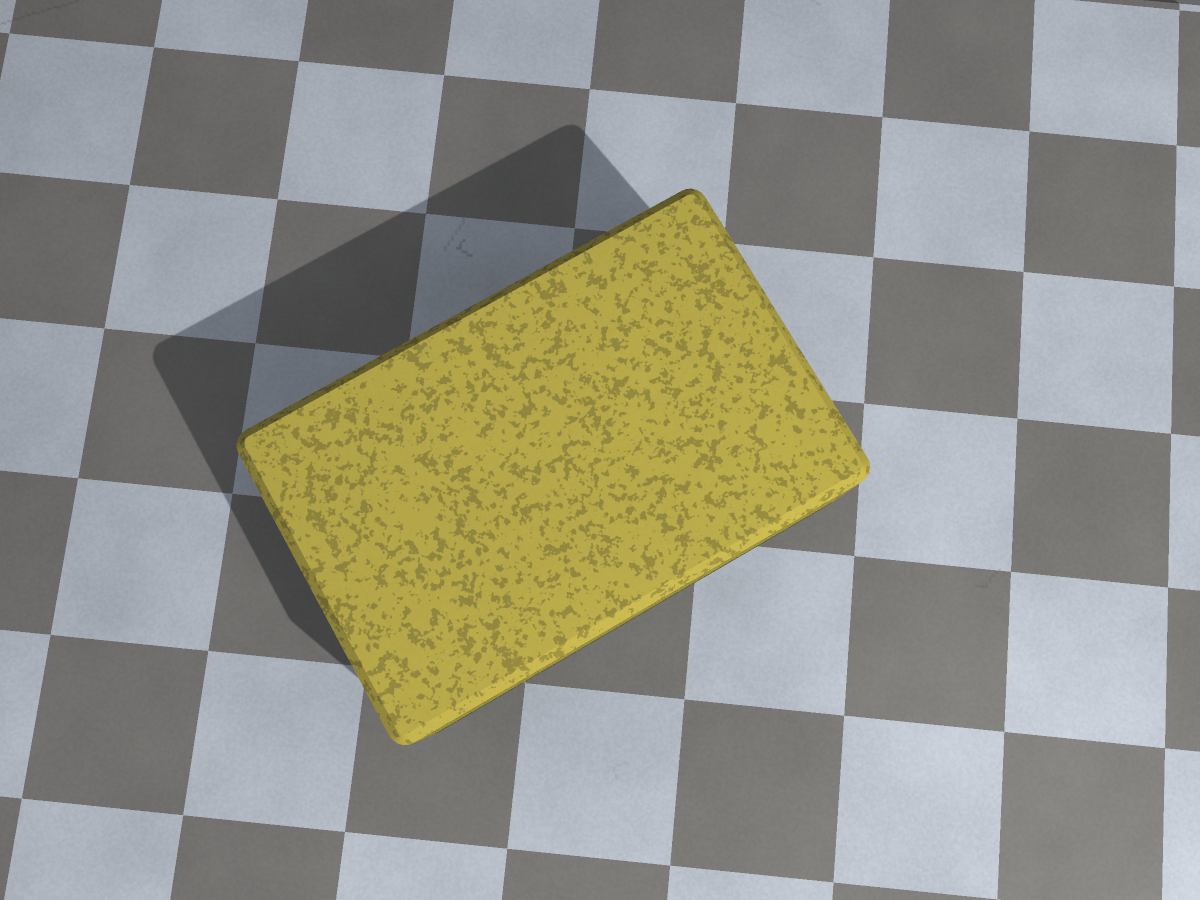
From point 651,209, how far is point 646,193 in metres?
0.041

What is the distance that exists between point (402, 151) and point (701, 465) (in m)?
0.109

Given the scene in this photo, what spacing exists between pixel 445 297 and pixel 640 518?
0.079 meters

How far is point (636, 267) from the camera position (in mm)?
241

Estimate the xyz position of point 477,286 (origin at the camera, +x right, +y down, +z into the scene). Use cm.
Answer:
(-2.8, -3.7, 28.0)

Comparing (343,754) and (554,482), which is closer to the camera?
(554,482)

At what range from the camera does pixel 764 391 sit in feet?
0.777

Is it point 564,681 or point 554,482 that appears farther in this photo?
point 564,681

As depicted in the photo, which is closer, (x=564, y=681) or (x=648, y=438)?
(x=648, y=438)

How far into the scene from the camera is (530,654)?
0.748 ft

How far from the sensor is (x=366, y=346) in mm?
277

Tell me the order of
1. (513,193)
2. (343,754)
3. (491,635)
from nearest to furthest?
(491,635)
(343,754)
(513,193)

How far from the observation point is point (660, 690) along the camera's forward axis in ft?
0.867

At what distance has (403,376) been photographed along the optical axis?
237 millimetres

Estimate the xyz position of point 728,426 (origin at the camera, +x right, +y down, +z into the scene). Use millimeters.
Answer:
(25, -4, 236)

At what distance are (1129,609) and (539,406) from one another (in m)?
0.137

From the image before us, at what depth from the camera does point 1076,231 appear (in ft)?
0.928

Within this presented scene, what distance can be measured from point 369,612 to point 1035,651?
5.60 inches

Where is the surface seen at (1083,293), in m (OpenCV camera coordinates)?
(0.110, -0.036, 0.280)

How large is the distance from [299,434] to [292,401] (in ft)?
0.138

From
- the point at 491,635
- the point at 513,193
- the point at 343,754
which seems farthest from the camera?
the point at 513,193

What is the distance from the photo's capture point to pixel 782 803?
0.260 meters

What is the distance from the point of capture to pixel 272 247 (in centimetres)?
28.1
